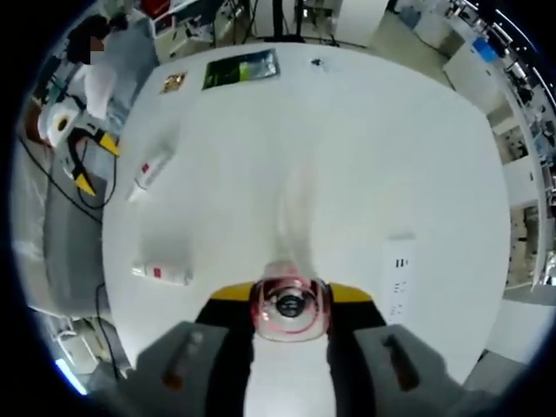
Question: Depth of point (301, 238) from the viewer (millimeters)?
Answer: 244 millimetres.

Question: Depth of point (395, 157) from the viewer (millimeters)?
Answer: 268 millimetres.

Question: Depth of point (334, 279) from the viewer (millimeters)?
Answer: 235 millimetres.

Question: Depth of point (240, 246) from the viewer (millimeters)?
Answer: 240 millimetres.

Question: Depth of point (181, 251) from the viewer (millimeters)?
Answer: 236 millimetres.

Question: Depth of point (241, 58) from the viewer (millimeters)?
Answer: 298 millimetres.

